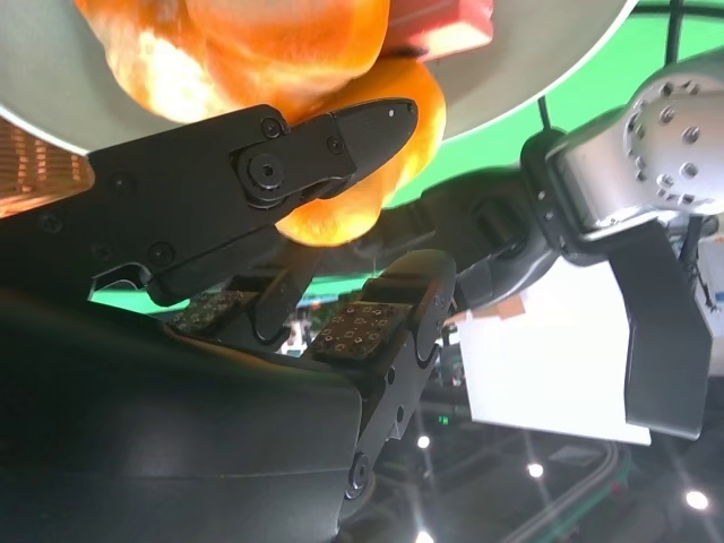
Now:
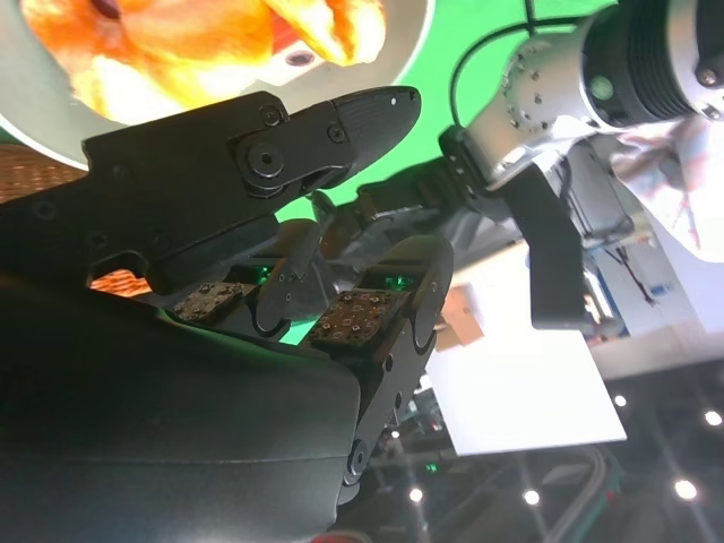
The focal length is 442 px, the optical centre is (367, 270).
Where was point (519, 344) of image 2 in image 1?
[560, 327]
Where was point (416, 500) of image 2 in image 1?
[423, 447]
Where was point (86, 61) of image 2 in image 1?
[128, 35]
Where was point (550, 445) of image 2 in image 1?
[568, 431]
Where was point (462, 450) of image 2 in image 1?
[477, 416]
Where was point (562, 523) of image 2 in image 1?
[561, 500]
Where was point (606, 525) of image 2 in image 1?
[605, 512]
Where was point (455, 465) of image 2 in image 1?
[466, 422]
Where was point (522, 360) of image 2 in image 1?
[559, 344]
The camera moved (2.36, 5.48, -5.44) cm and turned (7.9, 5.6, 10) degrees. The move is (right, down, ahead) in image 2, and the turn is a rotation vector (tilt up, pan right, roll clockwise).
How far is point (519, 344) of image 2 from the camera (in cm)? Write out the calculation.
Same point in image 1: (560, 327)
Lens distortion: small
Without the rotation = (560, 327) rotated by (-7.9, -5.6, -10) degrees = (526, 356)
Parallax in y = 356 - 344 = 12 px
Pixels from centre = 356 - 270 = 86 px
Depth = (focal length * move down - pixels from centre * move ahead) / parallax = (442 * 5.48 - 86 * (-5.44)) / 12 = (2422.16 - (-467.84)) / 12 = 2890 / 12 = 240.8 cm
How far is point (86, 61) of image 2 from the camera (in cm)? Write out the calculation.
Same point in image 1: (128, 35)
Lens distortion: small
Without the rotation = (128, 35) rotated by (-7.9, -5.6, -10) degrees = (52, 144)
Parallax in y = 144 - 61 = 83 px
Pixels from centre = 144 - 270 = -126 px
Depth = (focal length * move down - pixels from centre * move ahead) / parallax = (442 * 5.48 - (-126) * (-5.44)) / 83 = (2422.16 - 685.44) / 83 = 1736.72 / 83 = 20.9 cm
